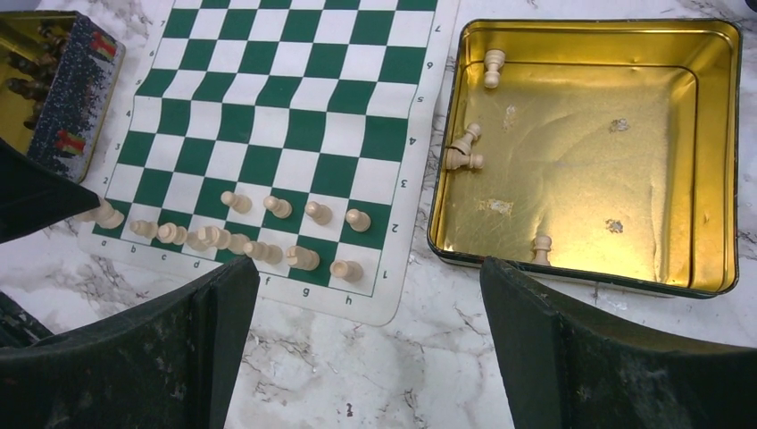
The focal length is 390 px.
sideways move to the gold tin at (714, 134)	right 22 centimeters
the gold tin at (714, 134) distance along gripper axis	11 centimeters
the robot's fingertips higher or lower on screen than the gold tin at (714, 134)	lower
